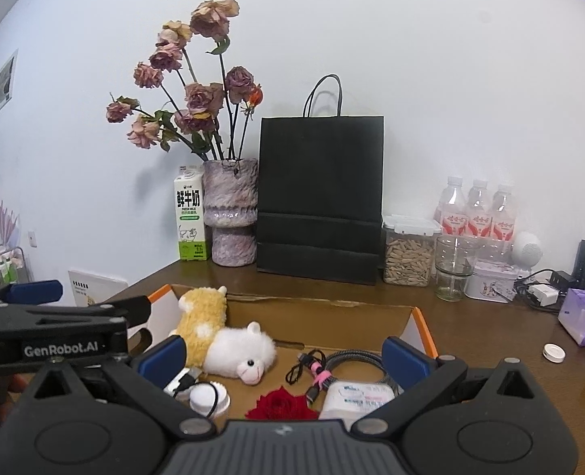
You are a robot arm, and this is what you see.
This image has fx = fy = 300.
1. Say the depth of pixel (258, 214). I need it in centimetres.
63.2
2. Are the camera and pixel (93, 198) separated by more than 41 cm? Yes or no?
yes
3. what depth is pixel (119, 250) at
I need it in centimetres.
94.0
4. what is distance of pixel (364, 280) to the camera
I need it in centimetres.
58.5
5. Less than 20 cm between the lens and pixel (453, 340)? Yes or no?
no
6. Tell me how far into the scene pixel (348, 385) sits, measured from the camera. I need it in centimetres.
24.3
